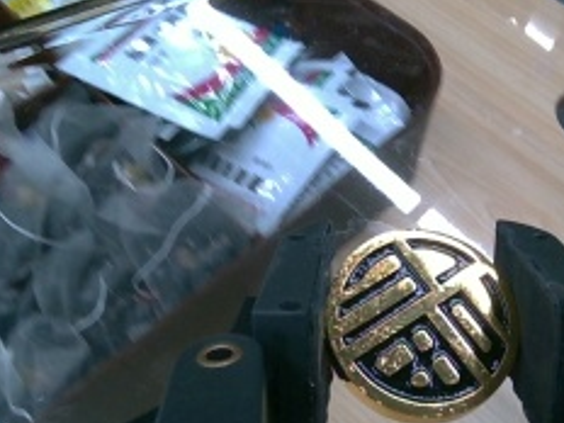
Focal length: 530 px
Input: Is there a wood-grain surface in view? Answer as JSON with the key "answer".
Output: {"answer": "yes"}
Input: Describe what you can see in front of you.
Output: A round gold-and-black piece with a raised, character-like design is between the dark jaws of my gripper. Behind it is a dark container with shiny printed packets and greyish mesh bags with white strings. A light wood-grain surface shows on the right, with bright reflections across the scene.
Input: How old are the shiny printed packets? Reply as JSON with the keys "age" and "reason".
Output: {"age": null, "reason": "The age of the packets can't be told from the photo."}
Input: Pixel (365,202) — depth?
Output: approx. 9.7 inches
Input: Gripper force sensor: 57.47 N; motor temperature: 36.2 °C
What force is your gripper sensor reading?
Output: My gripper force sensor reads 57.47 N.
